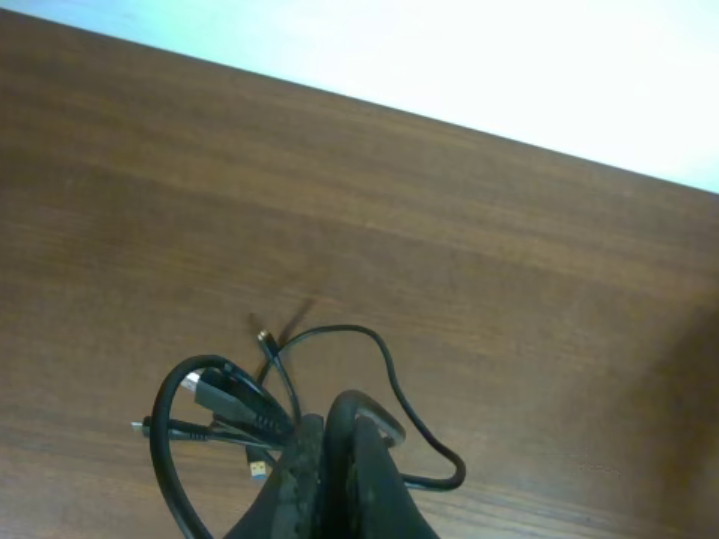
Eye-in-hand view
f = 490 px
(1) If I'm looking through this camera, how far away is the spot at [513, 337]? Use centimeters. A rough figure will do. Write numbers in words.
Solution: fifty-two centimetres
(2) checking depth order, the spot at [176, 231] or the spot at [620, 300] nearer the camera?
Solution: the spot at [176, 231]
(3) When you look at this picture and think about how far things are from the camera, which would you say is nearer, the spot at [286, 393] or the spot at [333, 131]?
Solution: the spot at [286, 393]
